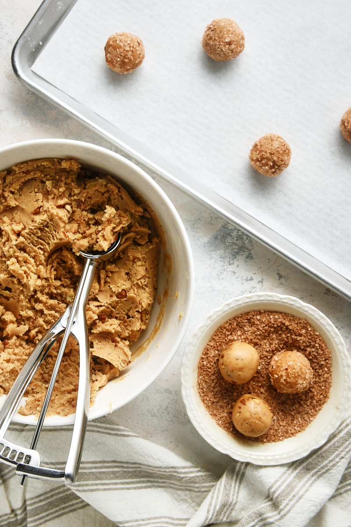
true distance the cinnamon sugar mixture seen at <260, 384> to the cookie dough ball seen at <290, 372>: 3.1 centimetres
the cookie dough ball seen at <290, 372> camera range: 49.8 centimetres
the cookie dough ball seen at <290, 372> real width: 3.2 centimetres
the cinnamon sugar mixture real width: 9.9 centimetres
